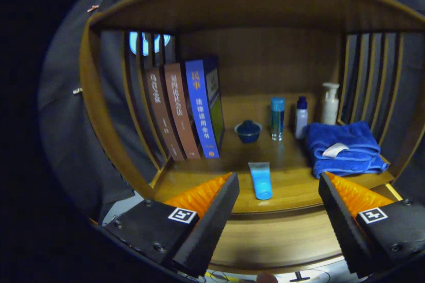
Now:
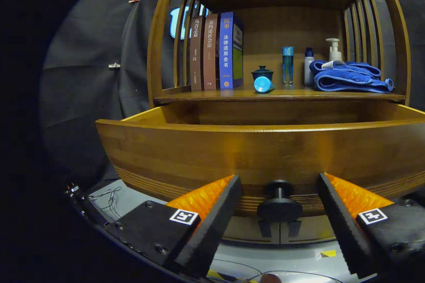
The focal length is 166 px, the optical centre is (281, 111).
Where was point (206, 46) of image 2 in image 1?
[176, 114]
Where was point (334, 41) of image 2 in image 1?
[332, 87]
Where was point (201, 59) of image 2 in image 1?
[174, 128]
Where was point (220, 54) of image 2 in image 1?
[196, 123]
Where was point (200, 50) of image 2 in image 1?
[170, 119]
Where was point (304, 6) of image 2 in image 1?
[298, 28]
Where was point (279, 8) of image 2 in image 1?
[263, 31]
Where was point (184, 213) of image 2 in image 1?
on the gripper
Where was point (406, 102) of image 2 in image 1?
[395, 183]
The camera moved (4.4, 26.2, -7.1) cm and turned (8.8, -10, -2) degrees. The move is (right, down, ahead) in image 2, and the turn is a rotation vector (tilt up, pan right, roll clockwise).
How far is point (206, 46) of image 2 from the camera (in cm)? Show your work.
In image 1: (176, 114)
Lens distortion: too large to triangulate
Estimated depth ≈ 41.0 cm
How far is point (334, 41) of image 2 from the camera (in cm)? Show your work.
In image 1: (332, 87)
Lens distortion: too large to triangulate
Estimated depth ≈ 48.0 cm
